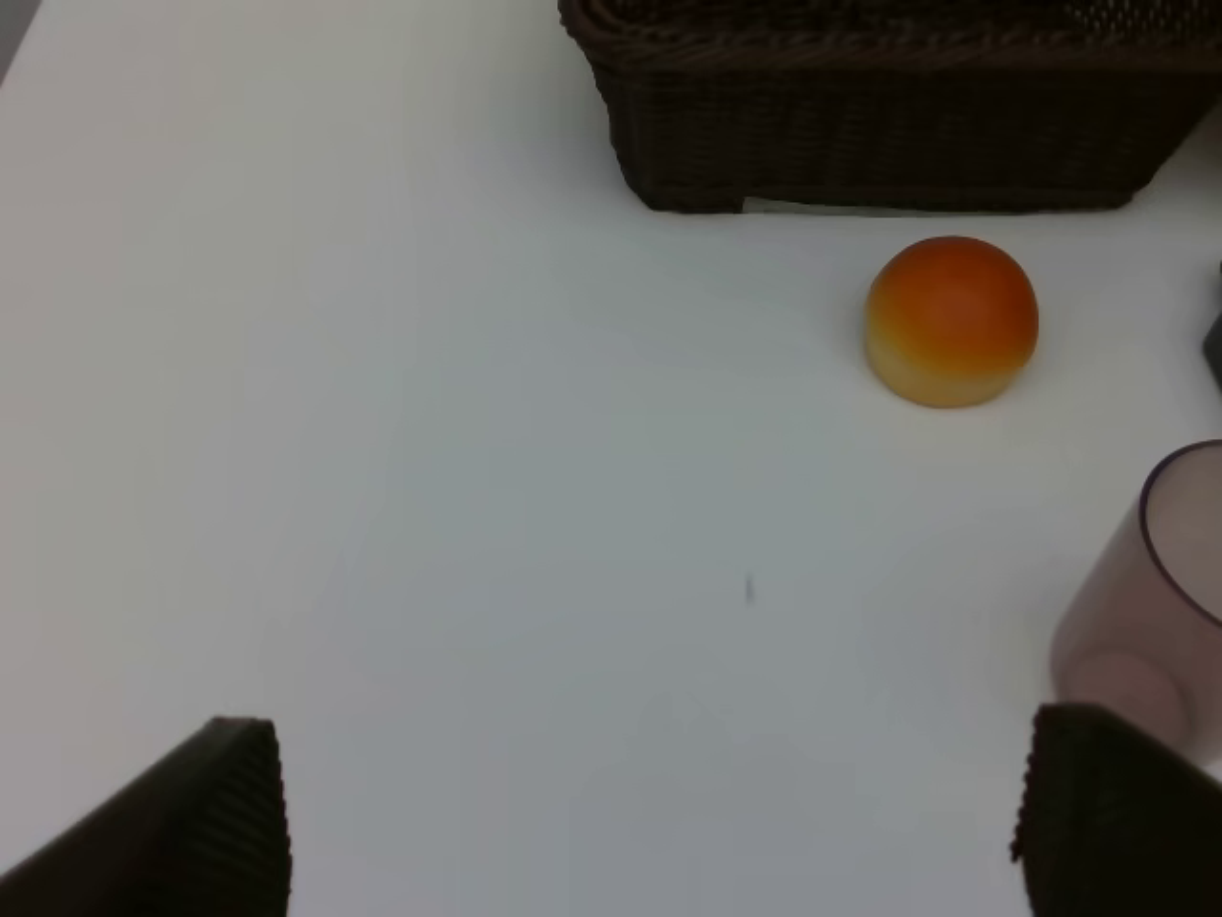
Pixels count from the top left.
Hey, how wide's the peach?
A) 6 centimetres
B) 10 centimetres
A)
Between the worktop at (476, 476) and the cup at (1154, 595), how far is it?
A) 24 centimetres
B) 49 centimetres
C) 101 centimetres
A)
Work out whether the cup or the peach is the more distant one.
A) the cup
B) the peach
B)
